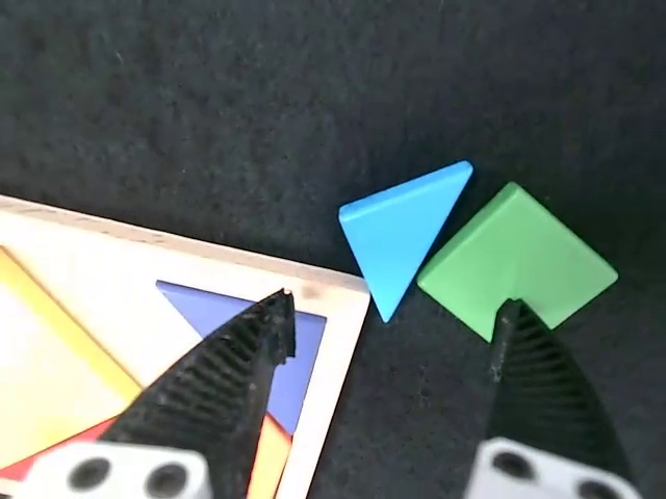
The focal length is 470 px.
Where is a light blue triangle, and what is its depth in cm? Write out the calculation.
Pixel: (401, 234)
Endpoints: (355, 201), (432, 245)
Size in pixels = sqrt((432 - 355)^2 + (245 - 201)^2) = 89 px
True size ≈ 2.3 cm
Depth = focal length * true size / size in pixels = 470 * 2.3 / 89 = 12.1 cm
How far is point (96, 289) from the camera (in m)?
0.138
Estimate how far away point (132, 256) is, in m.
0.131
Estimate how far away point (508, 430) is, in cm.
8.2
